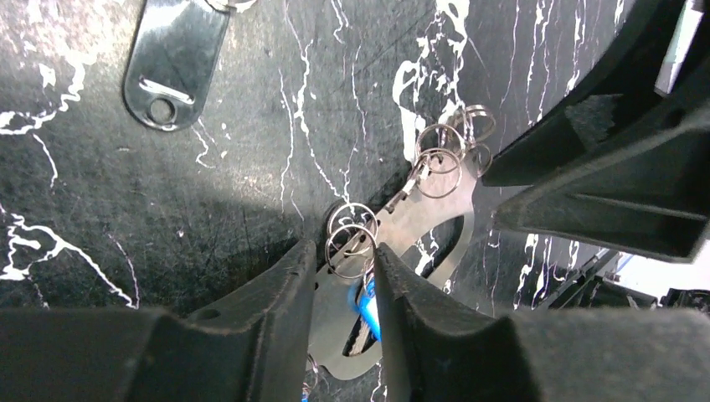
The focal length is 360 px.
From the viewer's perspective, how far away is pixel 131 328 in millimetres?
32

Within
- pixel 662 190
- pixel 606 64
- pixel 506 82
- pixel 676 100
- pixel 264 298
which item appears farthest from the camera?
pixel 506 82

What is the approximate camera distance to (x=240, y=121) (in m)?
0.123

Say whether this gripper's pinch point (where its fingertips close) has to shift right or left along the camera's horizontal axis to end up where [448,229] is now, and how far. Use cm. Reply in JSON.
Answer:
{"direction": "right", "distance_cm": 6.2}

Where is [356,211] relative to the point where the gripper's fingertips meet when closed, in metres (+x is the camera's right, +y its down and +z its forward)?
(0.006, -0.015, 0.015)

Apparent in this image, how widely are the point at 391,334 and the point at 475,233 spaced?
160 millimetres

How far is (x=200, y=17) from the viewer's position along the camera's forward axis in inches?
4.21

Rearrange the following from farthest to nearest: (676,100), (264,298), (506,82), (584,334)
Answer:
1. (506,82)
2. (676,100)
3. (264,298)
4. (584,334)

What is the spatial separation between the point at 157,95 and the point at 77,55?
0.78 inches

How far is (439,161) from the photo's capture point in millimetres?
191

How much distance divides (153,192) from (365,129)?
0.289 ft

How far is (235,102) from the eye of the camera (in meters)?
0.120

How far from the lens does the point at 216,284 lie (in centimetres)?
12.9

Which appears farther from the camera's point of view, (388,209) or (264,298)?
(388,209)

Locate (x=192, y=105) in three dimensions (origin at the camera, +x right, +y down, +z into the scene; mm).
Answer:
(-48, -30, 110)

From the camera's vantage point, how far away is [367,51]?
0.494ft

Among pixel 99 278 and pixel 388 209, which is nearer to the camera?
pixel 99 278

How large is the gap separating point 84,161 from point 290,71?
0.232 feet

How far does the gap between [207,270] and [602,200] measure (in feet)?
0.544

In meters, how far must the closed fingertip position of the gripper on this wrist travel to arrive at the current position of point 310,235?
0.014

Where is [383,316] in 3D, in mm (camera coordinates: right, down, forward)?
(11, 34, 111)

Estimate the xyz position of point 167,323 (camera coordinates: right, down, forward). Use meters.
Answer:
(-0.019, 0.013, 0.038)

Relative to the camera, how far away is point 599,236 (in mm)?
168

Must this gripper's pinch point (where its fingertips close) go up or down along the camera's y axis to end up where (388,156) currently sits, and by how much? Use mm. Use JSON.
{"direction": "up", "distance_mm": 40}

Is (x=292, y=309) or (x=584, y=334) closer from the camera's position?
(x=584, y=334)

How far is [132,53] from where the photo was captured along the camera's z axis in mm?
98

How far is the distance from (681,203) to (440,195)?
0.332 feet
